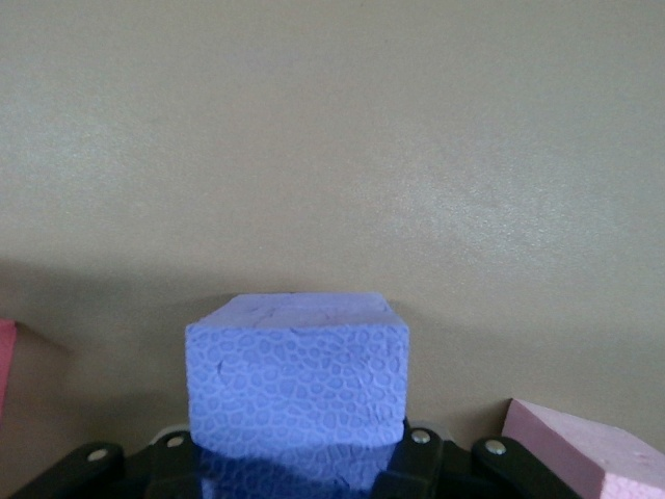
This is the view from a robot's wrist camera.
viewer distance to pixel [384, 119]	18.6 centimeters
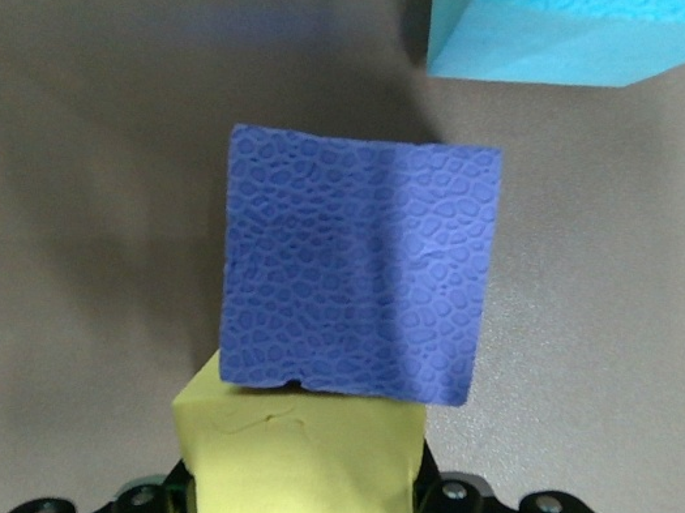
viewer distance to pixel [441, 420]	18.0 centimeters
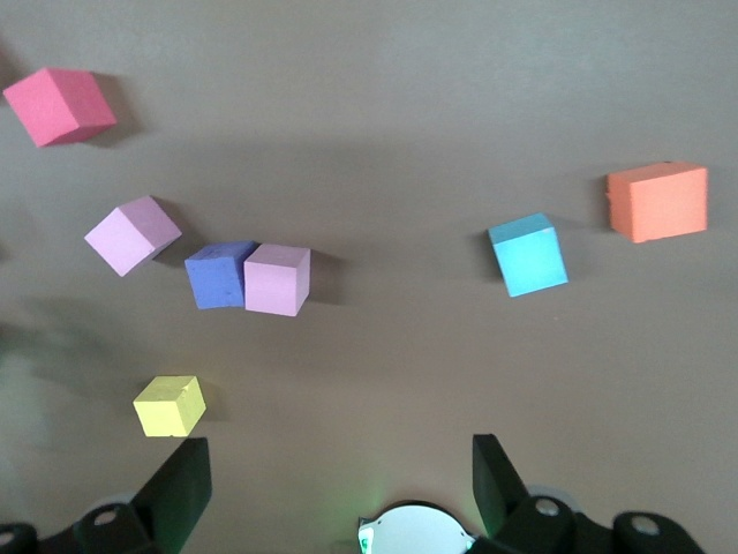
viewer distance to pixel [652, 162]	44.1 centimeters
